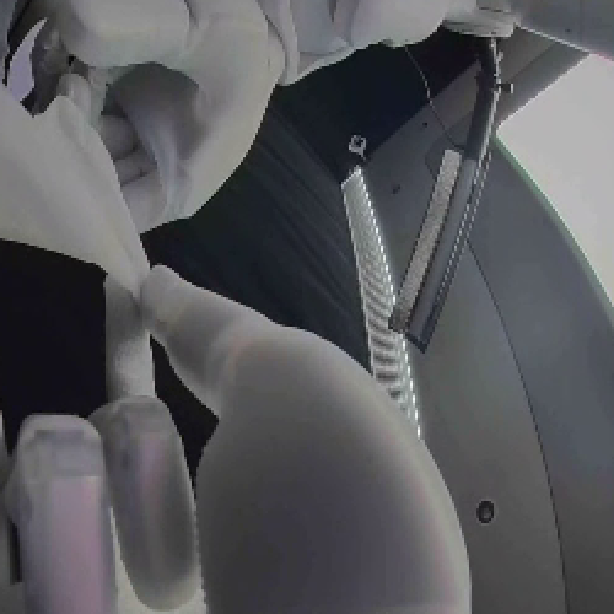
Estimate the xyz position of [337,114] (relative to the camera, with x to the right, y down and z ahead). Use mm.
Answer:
(315, -1276, 2701)

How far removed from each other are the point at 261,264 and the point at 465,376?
42.33 inches

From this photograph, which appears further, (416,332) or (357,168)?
(357,168)

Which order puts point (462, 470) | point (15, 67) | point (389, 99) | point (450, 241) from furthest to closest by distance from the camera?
1. point (389, 99)
2. point (462, 470)
3. point (450, 241)
4. point (15, 67)

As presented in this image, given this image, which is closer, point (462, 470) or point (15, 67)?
point (15, 67)

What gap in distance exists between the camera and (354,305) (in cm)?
210.1

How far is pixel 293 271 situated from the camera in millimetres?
1663

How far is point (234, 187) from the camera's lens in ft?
5.06

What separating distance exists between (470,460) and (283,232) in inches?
49.40

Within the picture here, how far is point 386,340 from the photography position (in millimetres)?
1983

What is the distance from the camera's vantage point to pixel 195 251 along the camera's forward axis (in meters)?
1.16

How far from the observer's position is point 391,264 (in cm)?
226.3

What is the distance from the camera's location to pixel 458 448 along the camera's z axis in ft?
4.79

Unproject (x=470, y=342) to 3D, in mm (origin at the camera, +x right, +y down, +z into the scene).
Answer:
(844, 113, 1656)

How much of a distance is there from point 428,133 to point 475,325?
1.36m

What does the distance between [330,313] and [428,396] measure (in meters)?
0.62

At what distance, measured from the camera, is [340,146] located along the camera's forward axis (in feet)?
9.33
